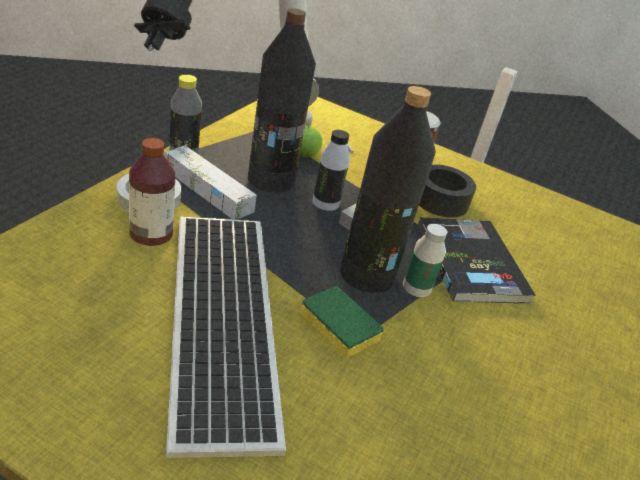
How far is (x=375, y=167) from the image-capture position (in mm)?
862

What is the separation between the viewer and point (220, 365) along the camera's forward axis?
2.569 ft

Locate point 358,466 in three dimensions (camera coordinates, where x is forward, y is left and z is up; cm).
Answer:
(72.4, -4.4, -25.8)

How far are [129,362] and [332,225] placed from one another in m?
0.44

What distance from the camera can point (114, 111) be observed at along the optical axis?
2900 millimetres

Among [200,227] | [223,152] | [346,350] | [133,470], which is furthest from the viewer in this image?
[223,152]

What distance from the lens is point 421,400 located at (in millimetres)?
819

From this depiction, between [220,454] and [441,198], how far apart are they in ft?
2.14

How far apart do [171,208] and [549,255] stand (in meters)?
0.67

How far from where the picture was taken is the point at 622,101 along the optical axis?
385.8cm

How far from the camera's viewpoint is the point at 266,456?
2.341 ft

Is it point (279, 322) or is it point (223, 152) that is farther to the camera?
point (223, 152)

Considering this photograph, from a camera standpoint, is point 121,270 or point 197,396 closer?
point 197,396

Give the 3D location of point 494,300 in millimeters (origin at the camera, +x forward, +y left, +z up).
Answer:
(1004, -275, -95)

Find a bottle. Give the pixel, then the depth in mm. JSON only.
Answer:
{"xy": [332, 172], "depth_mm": 1085}

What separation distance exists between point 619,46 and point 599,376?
356.6cm

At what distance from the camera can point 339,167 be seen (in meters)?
1.08

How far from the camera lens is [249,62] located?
3488 mm
